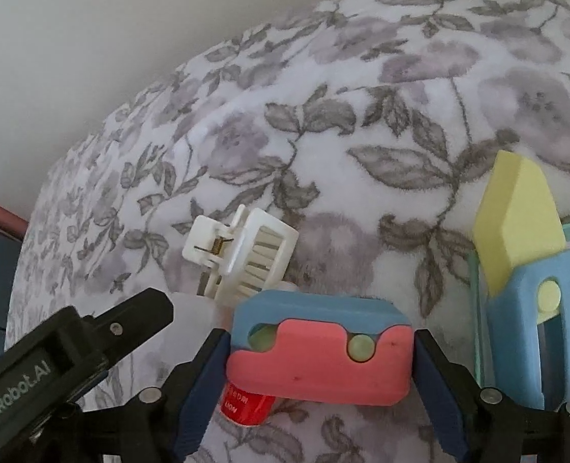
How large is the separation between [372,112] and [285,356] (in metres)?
0.15

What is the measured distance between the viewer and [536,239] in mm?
74

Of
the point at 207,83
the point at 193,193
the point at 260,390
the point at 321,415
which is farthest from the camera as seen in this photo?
the point at 207,83

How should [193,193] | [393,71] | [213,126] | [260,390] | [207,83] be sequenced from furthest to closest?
[207,83] > [213,126] > [193,193] > [393,71] > [260,390]

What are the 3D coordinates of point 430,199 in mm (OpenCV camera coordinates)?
(72, -17, 143)

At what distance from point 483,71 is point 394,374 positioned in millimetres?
184

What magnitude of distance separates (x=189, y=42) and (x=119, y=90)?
175mm

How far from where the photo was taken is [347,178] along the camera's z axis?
0.17 m

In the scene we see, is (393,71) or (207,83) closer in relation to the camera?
(393,71)

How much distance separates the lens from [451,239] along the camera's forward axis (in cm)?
13.1

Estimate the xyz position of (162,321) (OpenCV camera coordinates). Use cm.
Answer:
(-5.5, 3.9, 12.7)

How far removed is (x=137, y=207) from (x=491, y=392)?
30.5 cm

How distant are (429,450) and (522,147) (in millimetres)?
156

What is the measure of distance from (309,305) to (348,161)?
0.326ft

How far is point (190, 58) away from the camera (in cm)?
39.0

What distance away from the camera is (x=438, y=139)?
151 millimetres

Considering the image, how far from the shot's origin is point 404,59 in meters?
0.18

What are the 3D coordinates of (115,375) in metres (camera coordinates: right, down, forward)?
(-0.148, 0.118, 0.217)

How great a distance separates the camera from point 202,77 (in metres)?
0.32

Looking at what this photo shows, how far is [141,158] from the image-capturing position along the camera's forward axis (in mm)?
319

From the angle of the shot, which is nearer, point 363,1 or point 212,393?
point 212,393

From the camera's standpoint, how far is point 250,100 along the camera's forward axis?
9.61 inches

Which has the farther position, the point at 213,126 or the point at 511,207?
the point at 213,126
